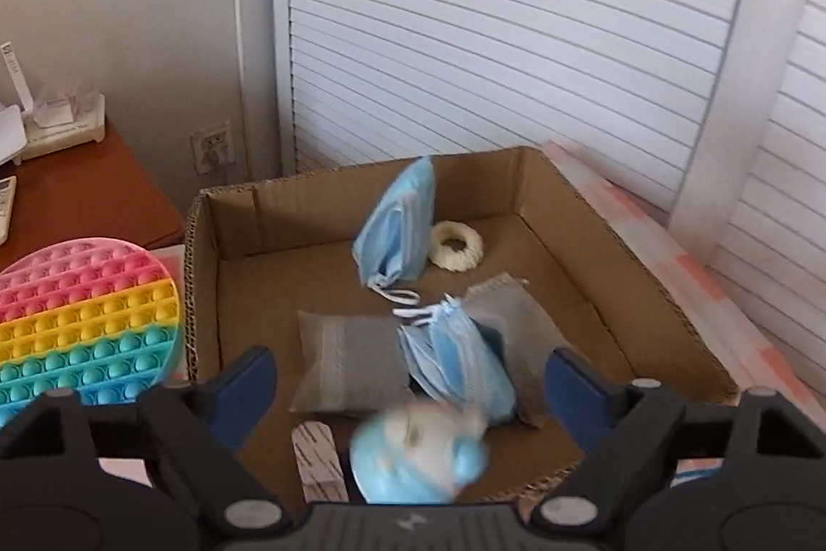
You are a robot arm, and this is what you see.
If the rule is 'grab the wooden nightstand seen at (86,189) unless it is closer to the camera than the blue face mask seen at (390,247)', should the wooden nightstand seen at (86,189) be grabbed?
yes
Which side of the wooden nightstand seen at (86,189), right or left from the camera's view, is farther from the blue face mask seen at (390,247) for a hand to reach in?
left
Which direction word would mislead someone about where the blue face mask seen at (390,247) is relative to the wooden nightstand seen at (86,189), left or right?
left
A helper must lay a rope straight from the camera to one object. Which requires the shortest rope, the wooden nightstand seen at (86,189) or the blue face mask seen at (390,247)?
the blue face mask
